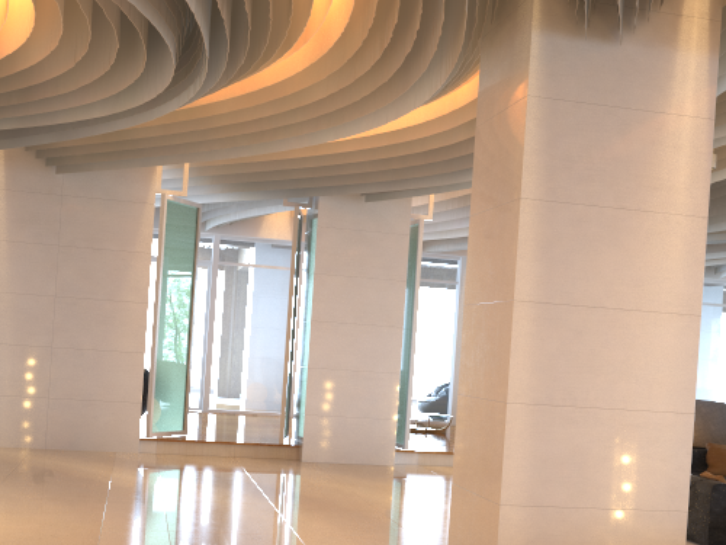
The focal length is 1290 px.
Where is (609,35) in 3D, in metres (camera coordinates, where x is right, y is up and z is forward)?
(1.53, 1.47, 7.99)

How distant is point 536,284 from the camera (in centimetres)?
783

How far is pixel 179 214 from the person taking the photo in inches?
698

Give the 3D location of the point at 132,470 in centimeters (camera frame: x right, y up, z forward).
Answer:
(-259, -224, 1483)

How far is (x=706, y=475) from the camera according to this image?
1115cm

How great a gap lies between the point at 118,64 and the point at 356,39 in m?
2.41

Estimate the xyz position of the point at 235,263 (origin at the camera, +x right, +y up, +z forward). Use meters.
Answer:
(-2.36, 0.14, 24.73)

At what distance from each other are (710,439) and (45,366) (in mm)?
10816

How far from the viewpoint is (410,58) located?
33.7 feet

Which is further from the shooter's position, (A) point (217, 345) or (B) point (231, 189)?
(A) point (217, 345)

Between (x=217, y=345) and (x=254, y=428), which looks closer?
(x=254, y=428)

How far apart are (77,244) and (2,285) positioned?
3.45 feet

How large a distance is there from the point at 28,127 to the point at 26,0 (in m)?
2.13

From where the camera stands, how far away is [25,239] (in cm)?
1699

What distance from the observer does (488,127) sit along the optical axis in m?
8.76

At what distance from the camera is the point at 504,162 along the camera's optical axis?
27.1 feet

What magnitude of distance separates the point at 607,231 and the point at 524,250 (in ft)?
1.81

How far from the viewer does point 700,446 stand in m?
21.3

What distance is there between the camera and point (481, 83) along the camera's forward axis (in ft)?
29.7

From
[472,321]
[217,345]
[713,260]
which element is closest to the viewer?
[472,321]

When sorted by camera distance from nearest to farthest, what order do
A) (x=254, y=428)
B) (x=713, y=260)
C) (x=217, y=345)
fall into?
(x=254, y=428), (x=713, y=260), (x=217, y=345)

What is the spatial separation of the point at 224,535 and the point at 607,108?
4569 millimetres

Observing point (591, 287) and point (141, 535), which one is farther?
point (141, 535)
